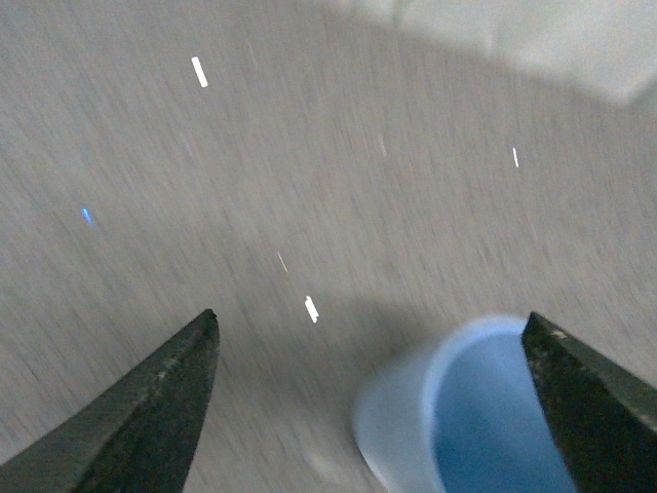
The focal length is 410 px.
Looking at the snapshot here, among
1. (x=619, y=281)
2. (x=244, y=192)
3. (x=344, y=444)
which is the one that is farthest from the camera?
(x=619, y=281)

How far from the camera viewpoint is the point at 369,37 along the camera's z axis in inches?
11.76

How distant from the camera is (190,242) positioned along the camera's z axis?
216 millimetres

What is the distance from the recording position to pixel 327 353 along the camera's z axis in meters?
0.222

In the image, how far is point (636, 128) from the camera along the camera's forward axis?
0.368m

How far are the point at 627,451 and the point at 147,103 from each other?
0.253m

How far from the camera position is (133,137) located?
22.3 centimetres

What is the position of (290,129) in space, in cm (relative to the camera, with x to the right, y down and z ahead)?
(-2.4, -7.6, 25.5)

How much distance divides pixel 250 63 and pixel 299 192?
0.093 meters

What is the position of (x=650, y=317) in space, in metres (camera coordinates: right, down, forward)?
(0.242, 0.049, 0.305)

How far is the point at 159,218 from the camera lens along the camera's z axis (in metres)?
0.215

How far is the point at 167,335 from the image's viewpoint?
0.656 ft

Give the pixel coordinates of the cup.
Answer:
[452, 411]

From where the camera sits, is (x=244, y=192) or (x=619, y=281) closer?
(x=244, y=192)

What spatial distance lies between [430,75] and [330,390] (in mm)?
238

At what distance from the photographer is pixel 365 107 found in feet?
0.915

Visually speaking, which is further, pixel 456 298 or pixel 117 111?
pixel 456 298

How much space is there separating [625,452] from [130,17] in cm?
30.0
